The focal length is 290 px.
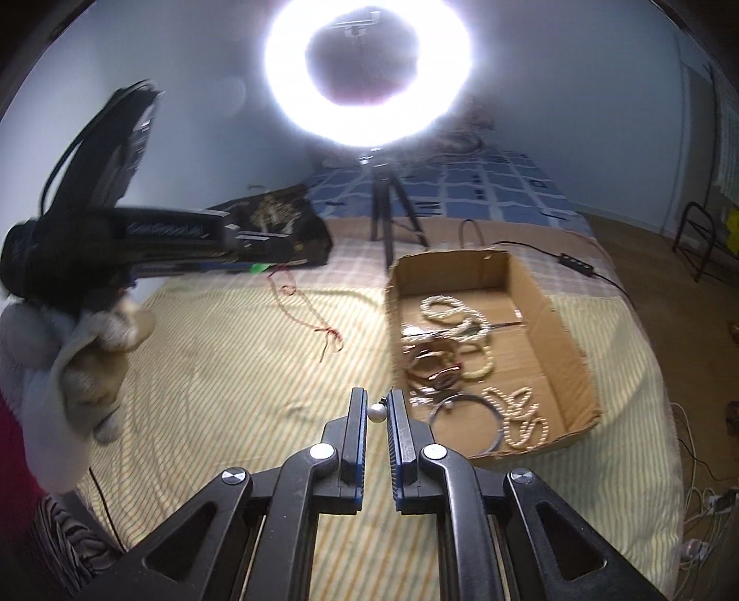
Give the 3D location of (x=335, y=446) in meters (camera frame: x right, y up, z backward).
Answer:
(-0.011, -0.039, -0.082)

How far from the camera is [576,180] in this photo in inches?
47.73

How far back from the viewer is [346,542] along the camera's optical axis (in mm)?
187

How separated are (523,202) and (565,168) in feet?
3.397

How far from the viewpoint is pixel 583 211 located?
1319mm

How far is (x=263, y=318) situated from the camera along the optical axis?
0.409 m

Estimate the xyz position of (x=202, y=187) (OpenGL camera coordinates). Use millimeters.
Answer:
(-475, 375, -628)

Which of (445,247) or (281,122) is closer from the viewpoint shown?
(445,247)

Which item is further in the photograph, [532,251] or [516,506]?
[532,251]

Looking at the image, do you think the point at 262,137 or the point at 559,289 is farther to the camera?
the point at 262,137

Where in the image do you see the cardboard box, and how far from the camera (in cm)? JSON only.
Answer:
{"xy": [548, 343], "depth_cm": 26.8}

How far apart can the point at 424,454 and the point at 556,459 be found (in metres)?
0.223

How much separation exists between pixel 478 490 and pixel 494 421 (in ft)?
0.685

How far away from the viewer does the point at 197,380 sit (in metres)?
0.338

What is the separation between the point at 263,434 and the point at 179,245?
239mm

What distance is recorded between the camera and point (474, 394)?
0.271 meters

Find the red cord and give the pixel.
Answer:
[304,309]

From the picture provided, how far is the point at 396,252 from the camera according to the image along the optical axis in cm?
50.0

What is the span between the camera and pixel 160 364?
0.365 m

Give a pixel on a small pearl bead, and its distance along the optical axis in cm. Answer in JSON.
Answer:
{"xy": [377, 412], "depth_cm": 12.8}
